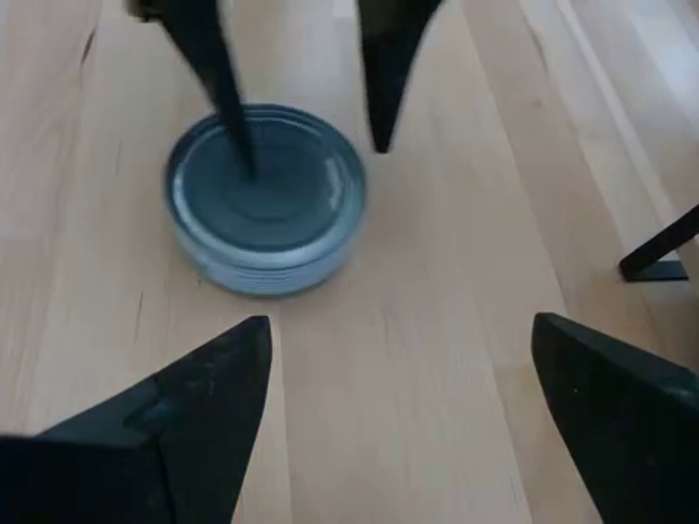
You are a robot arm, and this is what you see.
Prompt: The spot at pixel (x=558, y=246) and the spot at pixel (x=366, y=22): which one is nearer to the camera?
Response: The spot at pixel (x=366, y=22) is closest.

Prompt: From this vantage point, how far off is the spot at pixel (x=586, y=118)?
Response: Maybe 30.0 cm.

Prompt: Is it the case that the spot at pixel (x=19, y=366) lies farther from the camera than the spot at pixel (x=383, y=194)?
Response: No.

